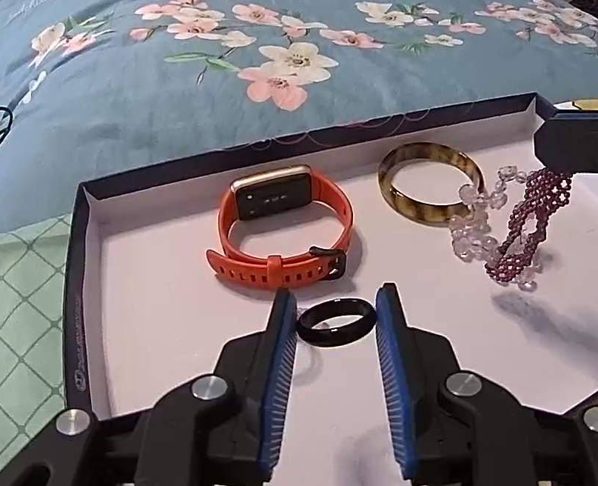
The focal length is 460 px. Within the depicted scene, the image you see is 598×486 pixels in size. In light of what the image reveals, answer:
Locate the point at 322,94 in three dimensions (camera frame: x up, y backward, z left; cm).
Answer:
(15.3, -45.6, -2.3)

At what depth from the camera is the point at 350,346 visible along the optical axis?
0.191m

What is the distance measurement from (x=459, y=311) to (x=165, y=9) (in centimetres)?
63.1

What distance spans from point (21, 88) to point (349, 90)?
48.0cm

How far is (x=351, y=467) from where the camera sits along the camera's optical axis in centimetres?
15.5

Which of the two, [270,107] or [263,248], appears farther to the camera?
[270,107]

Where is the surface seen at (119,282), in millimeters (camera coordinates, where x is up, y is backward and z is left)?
(-22, -217, 90)

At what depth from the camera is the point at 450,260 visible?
0.721 ft

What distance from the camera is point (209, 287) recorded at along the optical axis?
0.215 meters

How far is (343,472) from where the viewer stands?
0.505ft

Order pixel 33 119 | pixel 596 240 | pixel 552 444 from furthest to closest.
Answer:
pixel 33 119 → pixel 596 240 → pixel 552 444

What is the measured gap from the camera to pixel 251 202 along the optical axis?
23.2 centimetres

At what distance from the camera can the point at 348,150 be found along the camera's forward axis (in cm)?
25.8

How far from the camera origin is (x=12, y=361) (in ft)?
0.607

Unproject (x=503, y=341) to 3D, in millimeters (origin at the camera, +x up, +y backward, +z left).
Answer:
(-46, -186, -90)

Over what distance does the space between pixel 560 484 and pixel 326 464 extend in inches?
4.19

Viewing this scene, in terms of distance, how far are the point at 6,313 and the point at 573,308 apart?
287 mm

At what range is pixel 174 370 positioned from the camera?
0.606 ft

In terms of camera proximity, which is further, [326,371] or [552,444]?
[326,371]

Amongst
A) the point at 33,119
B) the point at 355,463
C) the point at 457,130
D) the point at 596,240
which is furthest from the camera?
the point at 33,119

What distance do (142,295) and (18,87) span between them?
558 mm

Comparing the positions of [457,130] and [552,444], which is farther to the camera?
[457,130]

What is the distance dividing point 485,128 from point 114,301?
0.247 meters
